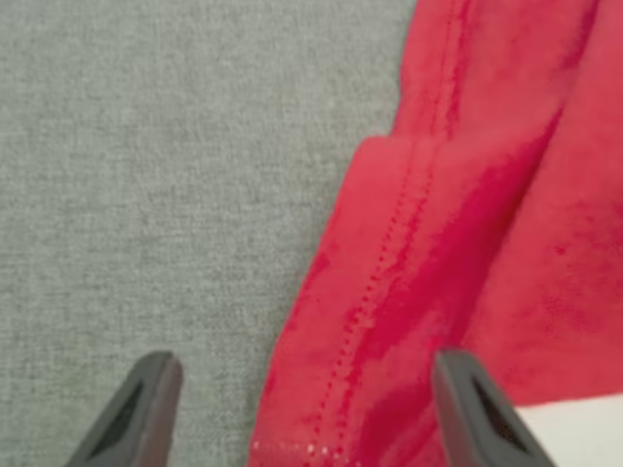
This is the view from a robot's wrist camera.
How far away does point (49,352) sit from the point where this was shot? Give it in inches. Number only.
5.1
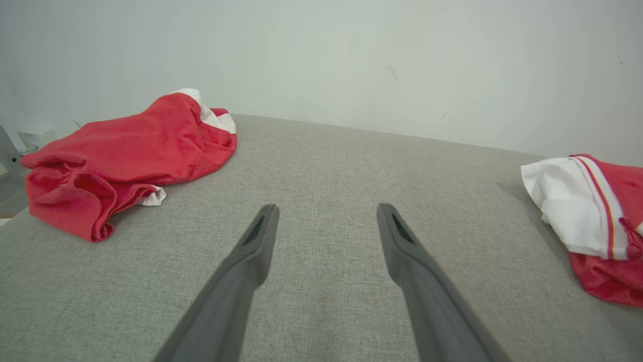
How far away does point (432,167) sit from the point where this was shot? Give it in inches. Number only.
13.2
